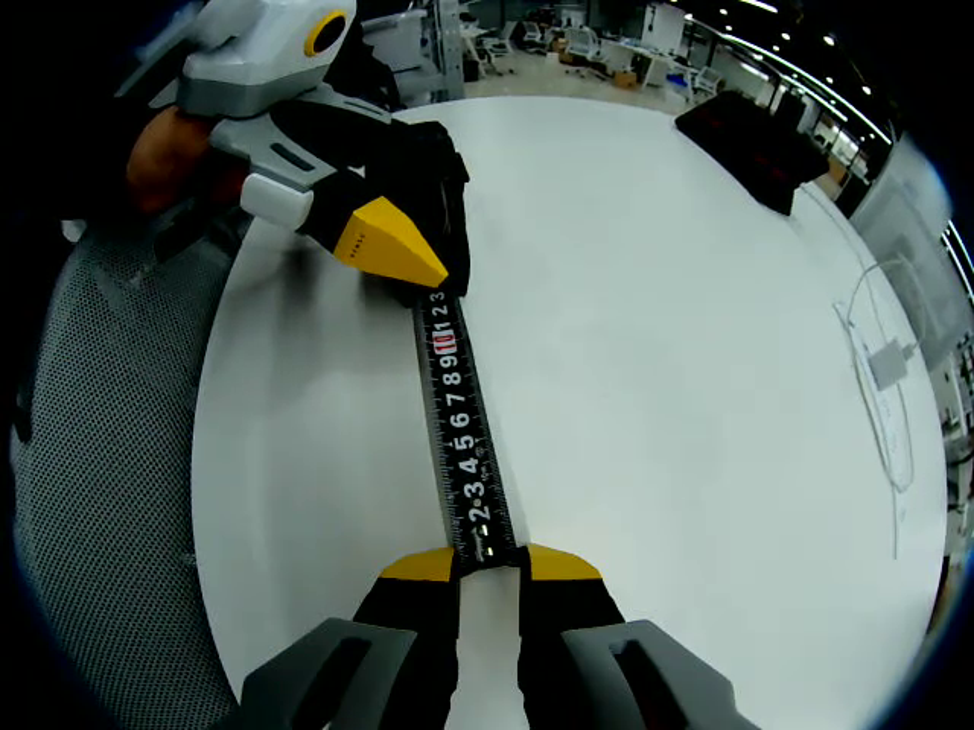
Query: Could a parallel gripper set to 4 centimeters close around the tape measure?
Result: Yes.
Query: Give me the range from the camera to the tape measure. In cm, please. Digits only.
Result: 11.9
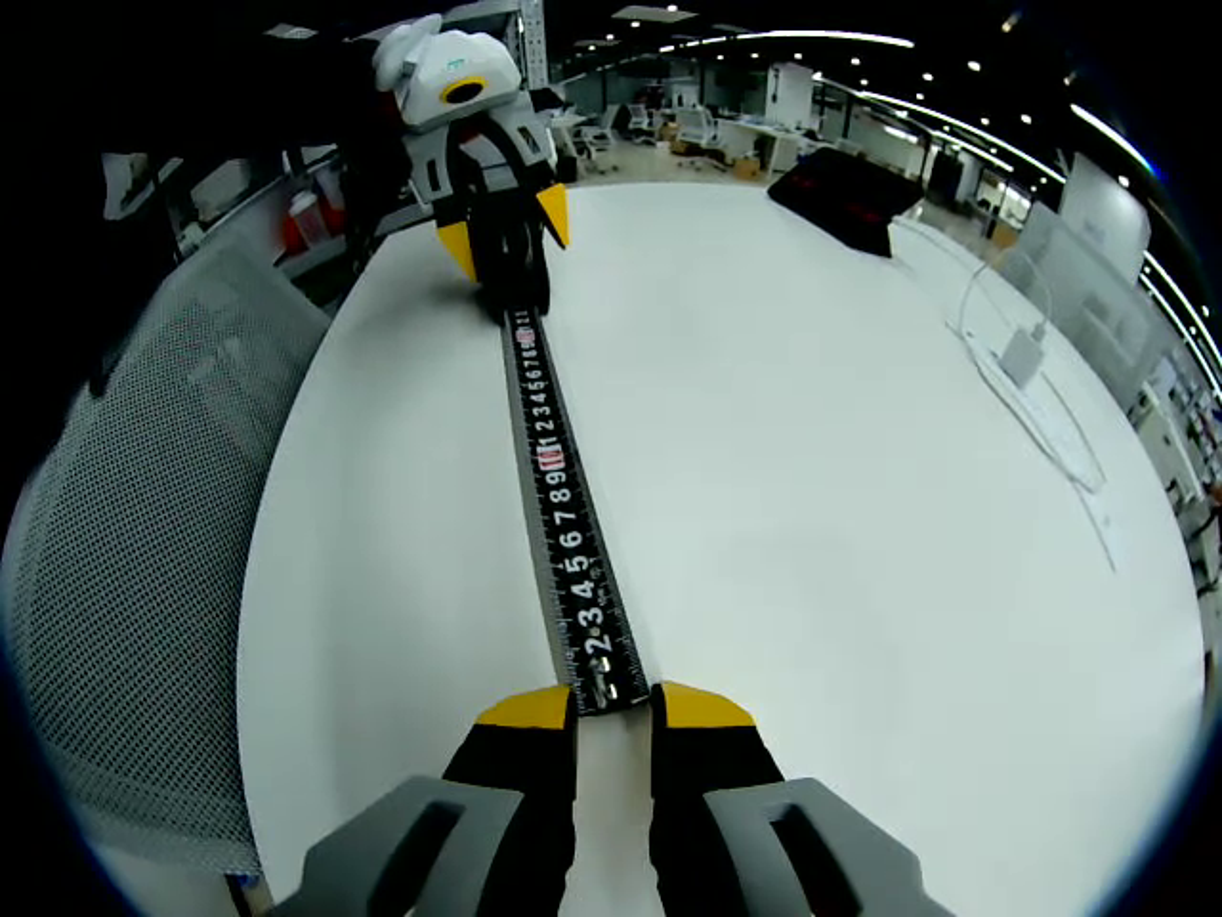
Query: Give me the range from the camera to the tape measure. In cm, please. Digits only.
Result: 13.3
